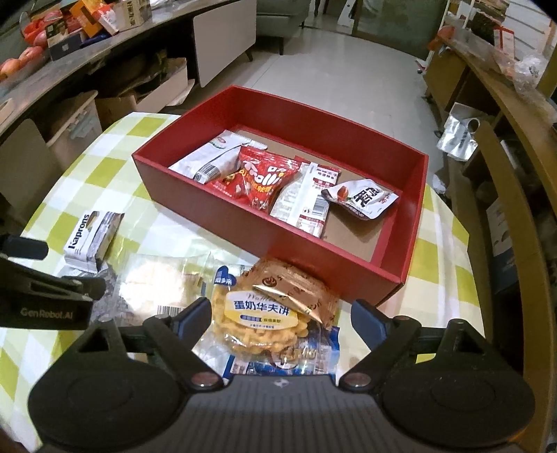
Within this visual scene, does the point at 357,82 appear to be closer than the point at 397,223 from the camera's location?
No

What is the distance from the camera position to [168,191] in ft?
0.793

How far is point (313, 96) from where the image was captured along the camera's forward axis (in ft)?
3.026

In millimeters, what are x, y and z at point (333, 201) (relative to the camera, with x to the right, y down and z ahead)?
(57, -44, 274)

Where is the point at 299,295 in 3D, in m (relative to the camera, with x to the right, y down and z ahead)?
(0.015, 0.041, 0.196)

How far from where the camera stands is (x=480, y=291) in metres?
0.399

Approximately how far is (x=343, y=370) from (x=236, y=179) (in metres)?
0.213

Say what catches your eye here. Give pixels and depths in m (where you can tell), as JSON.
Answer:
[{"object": "round pale cake pack", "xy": [156, 278], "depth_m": 0.194}, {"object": "wooden chair", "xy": [504, 216]}, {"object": "waffle pack", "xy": [264, 320], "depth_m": 0.181}, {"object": "brown pack", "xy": [296, 284], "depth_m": 0.204}, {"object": "red box", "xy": [313, 237], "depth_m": 0.186}, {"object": "red bag", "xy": [261, 179], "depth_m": 0.282}]

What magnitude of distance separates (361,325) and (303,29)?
91.42 inches

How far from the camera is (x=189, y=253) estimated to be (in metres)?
0.252

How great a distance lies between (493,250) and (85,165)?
81.7 cm

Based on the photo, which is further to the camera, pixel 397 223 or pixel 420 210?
pixel 397 223

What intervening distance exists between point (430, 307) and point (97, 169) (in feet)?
1.557

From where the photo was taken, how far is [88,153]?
1.080 feet

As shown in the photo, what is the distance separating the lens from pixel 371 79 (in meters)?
1.100

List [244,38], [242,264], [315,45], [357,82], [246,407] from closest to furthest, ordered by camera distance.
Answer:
1. [246,407]
2. [242,264]
3. [244,38]
4. [357,82]
5. [315,45]

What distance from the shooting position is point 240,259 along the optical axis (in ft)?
0.825

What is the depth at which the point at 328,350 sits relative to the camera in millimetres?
199
